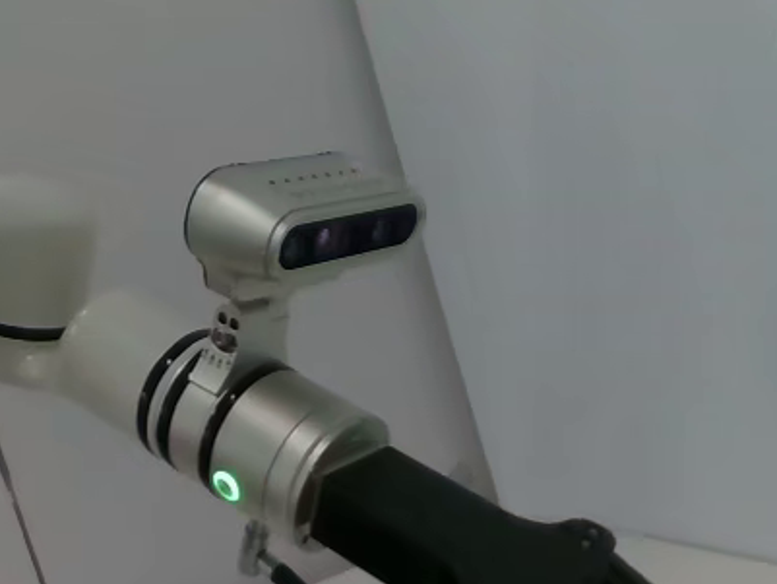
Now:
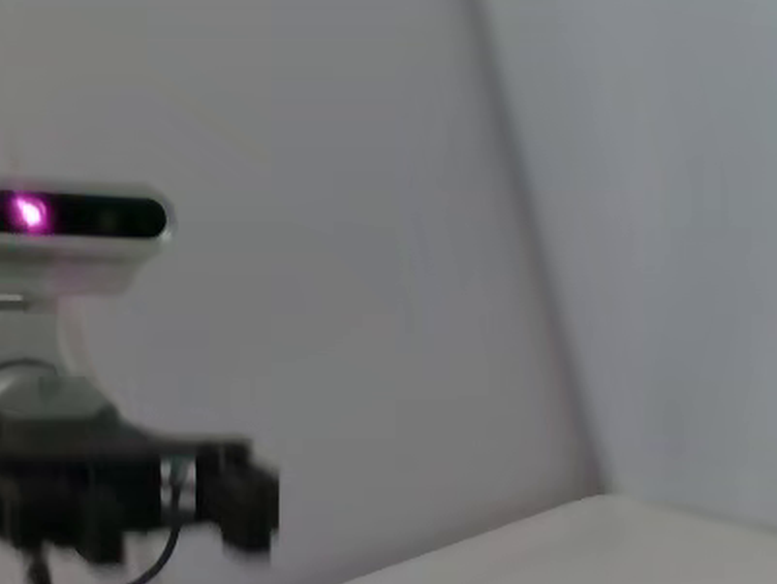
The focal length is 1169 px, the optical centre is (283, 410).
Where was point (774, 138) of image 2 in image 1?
[605, 176]
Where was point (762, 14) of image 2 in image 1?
[587, 63]
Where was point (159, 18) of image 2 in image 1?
[23, 75]
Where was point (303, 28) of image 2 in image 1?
[165, 81]
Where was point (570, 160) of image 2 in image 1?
[426, 200]
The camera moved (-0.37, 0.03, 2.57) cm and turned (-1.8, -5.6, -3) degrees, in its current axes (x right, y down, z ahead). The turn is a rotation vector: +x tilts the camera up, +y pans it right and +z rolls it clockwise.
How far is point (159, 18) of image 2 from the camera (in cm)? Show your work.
In image 1: (23, 75)
Lens distortion: small
Corrected for the turn = (23, 75) rotated by (1.8, 5.6, 3) degrees = (157, 30)
Shift in y = 30 − 18 = 12 px
Pixels from centre = 30 − 410 = -380 px
Depth = (focal length × move down − pixels from centre × move ahead) ÷ shift = (1169 × 0.03 − (-380) × 2.57) ÷ 12 = (35.07 − (-976.6)) ÷ 12 = 1011.67 ÷ 12 = 84.3 cm
